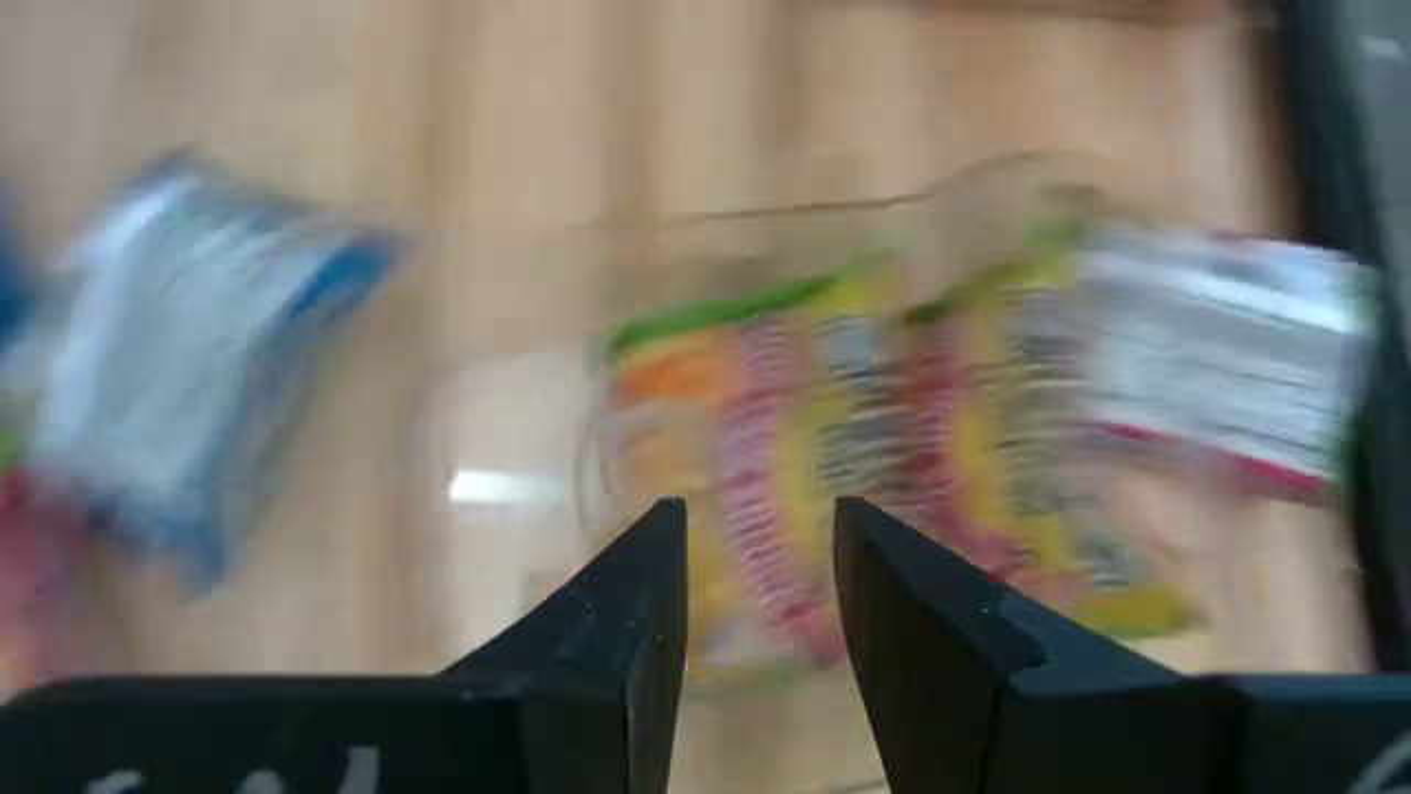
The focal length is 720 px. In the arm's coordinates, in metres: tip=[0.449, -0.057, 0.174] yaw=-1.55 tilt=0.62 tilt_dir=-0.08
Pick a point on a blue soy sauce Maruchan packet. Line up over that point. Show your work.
Blue soy sauce Maruchan packet: pixel (223, 276)
Where the gripper would land: (692, 563)
Gap right in the image ≈ -0.165 m
Gap up in the image ≈ 0.092 m
Image right, in the arm's axes = (cos(yaw), sin(yaw)) = (cos(-1.55), sin(-1.55)) = (0.021, -1.000)
Image up, in the arm's axes = (-sin(yaw), cos(yaw)) = (1.000, 0.021)
Move = gap right × image right + gap up × image up = -0.165 × (0.021, -1.000) + 0.092 × (1.000, 0.021) = (0.089, 0.167) m
New position = tip + move = (0.449, -0.057) + (0.089, 0.167) = (0.538, 0.110) m
Distance to move = √(0.089² + 0.167²) = 0.189 m
Lined up before moving (within 0.02 m)? 0.189 ≥ 0.02, so no
